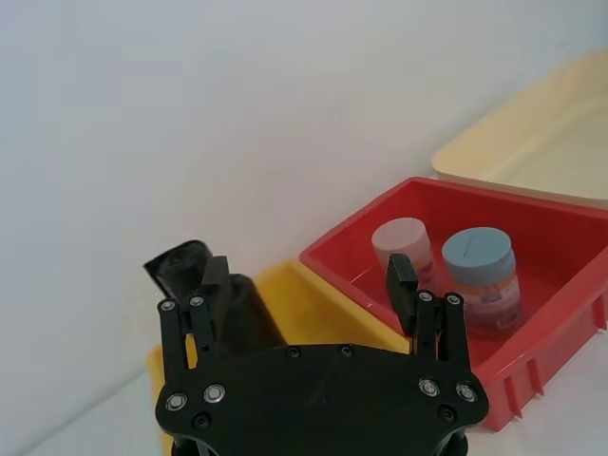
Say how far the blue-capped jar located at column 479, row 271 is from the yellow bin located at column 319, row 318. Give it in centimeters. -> 18.5 centimeters or so.
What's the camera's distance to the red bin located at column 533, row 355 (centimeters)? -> 21.7 centimeters.
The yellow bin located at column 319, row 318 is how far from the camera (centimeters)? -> I'd say 40.4 centimeters.
